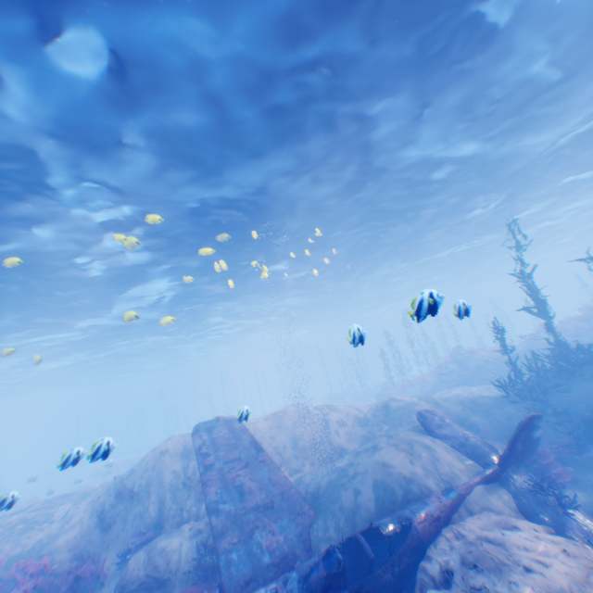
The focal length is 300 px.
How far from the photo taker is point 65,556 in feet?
32.2

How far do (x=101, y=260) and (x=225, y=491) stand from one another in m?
13.1

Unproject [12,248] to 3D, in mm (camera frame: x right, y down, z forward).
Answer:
(-12302, -2067, 12844)

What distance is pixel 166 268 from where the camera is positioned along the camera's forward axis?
59.7 ft

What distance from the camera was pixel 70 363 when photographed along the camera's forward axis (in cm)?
3591

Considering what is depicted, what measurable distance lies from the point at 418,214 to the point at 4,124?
19.9 m

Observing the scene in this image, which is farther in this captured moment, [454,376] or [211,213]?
[454,376]

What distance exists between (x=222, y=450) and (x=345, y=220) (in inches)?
547

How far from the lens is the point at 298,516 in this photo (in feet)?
25.9

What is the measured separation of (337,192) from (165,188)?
7995 mm

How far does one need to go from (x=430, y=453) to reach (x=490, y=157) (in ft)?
49.2

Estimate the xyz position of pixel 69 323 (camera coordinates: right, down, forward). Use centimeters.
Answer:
(-1771, 213, 2308)

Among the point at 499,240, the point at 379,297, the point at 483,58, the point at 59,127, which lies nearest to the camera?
the point at 59,127

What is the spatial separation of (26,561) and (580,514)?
15709 millimetres

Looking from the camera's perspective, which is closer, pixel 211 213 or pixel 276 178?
pixel 276 178

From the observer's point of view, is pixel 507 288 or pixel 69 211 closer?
pixel 69 211

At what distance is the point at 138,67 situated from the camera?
7.40m

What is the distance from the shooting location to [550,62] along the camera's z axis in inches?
412

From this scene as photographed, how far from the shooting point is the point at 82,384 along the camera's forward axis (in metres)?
54.0

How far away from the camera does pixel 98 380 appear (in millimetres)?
53656

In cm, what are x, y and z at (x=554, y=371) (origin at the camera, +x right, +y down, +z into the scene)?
(999, 289, 1148)

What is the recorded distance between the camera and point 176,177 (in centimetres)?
1125

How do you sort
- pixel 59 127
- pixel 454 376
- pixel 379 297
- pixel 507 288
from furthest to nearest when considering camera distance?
pixel 507 288 → pixel 379 297 → pixel 454 376 → pixel 59 127
